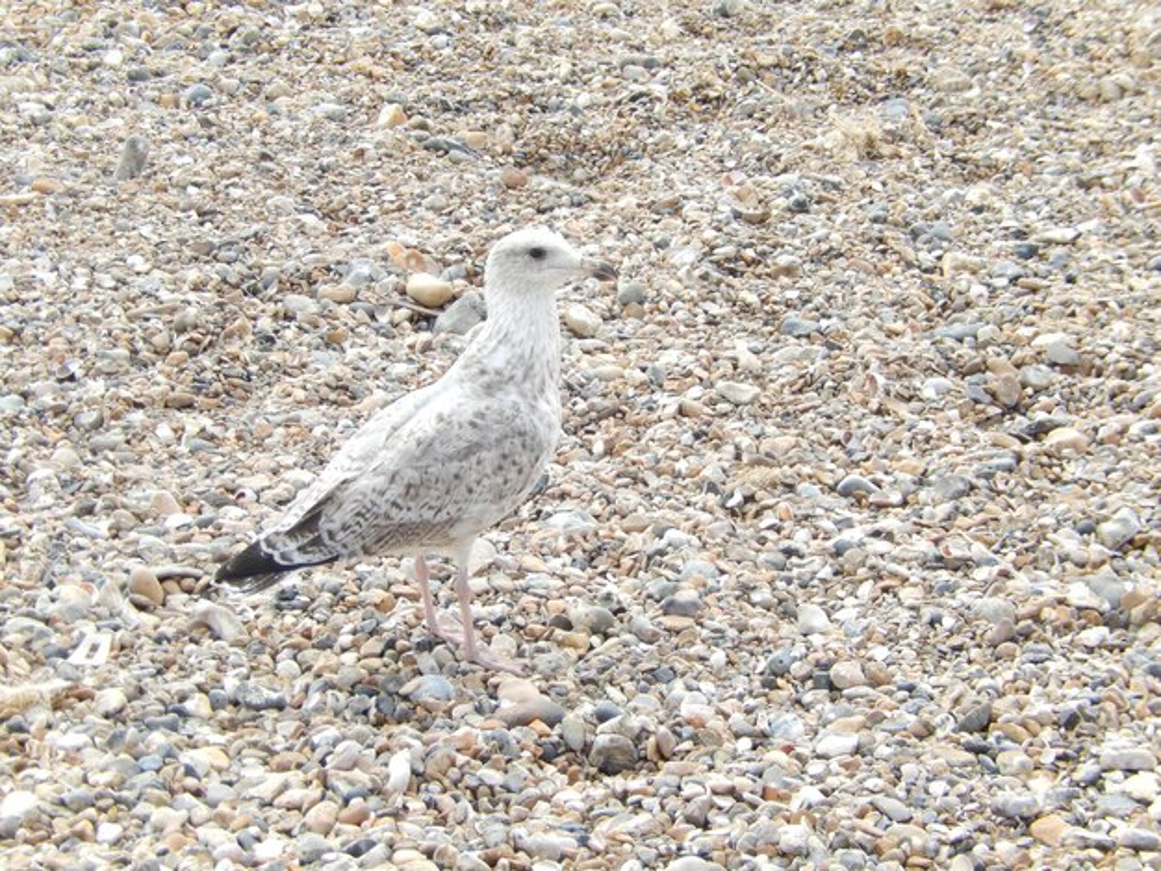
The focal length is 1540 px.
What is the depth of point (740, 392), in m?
7.30
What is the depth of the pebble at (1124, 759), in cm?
493.8
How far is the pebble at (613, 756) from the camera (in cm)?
521.1
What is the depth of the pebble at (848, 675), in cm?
552.7
